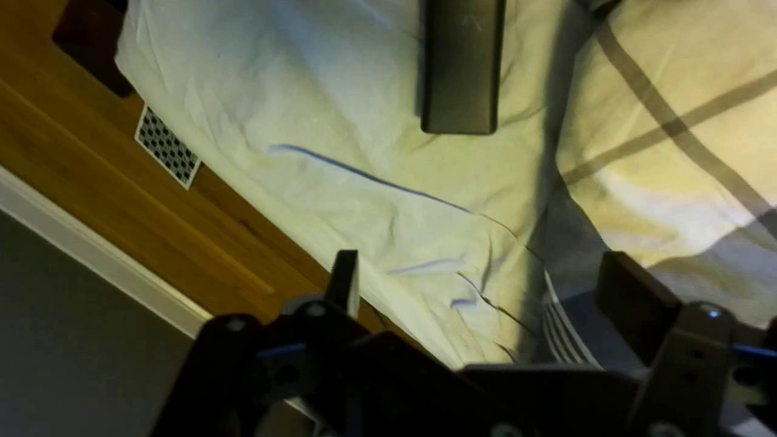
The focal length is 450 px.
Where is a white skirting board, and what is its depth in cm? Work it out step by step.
Position in the image: (102, 261)
Endpoints: (87, 267), (106, 240)
Span in pixels = sqrt((106 - 87)**2 + (267 - 240)**2) = 33 px
Actual span ~ 10.4 cm
Distance = focal length * actual span / span in pixels = 450 * 10.4 / 33 = 141.8 cm
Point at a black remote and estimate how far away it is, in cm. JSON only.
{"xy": [463, 73], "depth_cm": 28.4}
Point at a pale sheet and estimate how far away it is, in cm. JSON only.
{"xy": [363, 212], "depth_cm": 38.2}
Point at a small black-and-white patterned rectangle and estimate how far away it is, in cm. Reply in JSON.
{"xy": [166, 147], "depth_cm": 118.4}
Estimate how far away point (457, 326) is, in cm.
44.6
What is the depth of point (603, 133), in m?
0.252
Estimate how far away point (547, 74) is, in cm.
29.2
